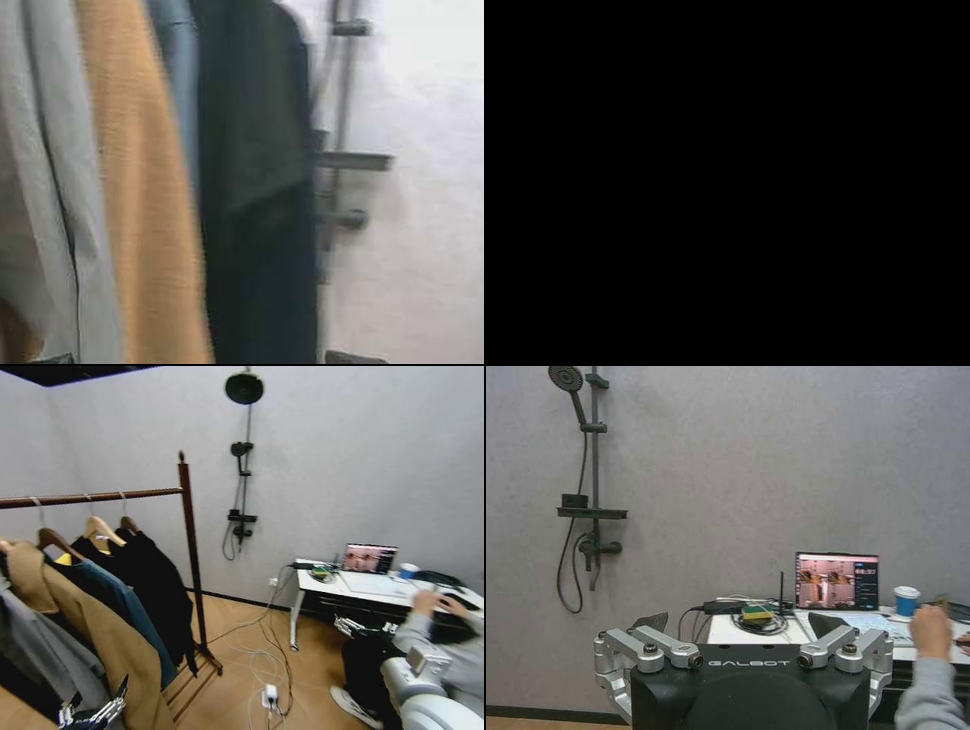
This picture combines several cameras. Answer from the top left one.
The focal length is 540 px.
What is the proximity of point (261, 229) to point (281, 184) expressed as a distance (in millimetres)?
44

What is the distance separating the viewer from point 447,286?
63.11 inches

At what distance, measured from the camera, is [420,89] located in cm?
162.6

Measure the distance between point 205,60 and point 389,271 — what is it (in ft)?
4.29

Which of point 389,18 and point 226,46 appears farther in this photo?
point 389,18

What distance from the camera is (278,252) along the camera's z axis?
18.59 inches

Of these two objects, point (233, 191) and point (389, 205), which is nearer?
point (233, 191)

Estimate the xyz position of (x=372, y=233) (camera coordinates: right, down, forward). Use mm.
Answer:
(383, 155, 1640)

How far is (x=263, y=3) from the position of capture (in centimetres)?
46.7

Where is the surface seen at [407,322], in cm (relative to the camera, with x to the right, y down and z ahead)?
(48.8, 41.8, 161.9)

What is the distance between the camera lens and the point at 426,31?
1.62 meters

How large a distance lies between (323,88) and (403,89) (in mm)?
222

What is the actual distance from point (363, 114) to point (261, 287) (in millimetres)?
1267

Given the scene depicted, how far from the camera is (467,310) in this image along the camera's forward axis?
159.3cm

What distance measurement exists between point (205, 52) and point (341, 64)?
1233 mm

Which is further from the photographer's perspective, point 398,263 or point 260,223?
point 398,263

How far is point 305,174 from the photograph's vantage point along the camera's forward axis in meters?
0.47

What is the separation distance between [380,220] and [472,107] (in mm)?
392

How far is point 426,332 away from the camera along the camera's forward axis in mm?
1610

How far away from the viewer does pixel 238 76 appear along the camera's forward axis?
0.46m

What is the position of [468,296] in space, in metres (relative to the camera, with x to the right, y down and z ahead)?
(0.646, 0.333, 1.593)
